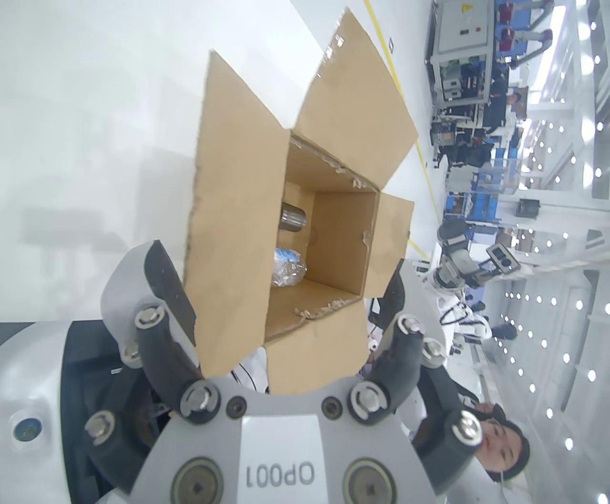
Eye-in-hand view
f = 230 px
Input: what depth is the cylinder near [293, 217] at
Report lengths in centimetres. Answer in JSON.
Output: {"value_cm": 43.9}
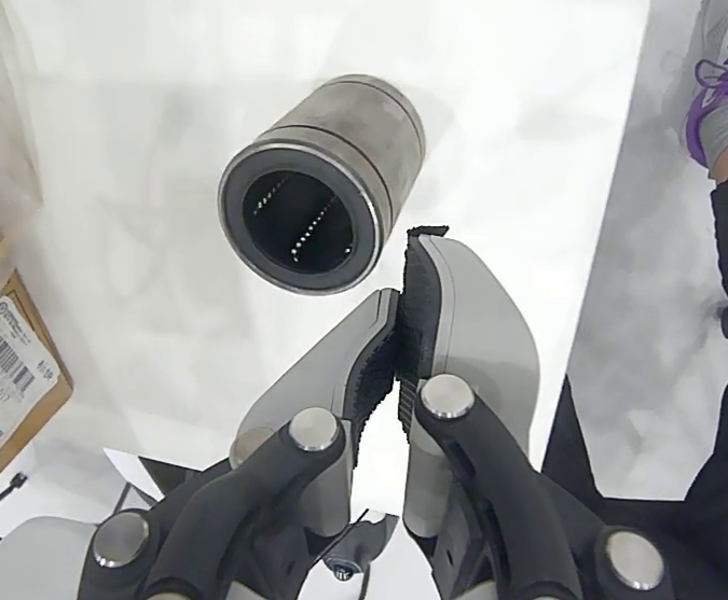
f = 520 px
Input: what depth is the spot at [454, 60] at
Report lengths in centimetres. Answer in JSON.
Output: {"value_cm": 17.5}
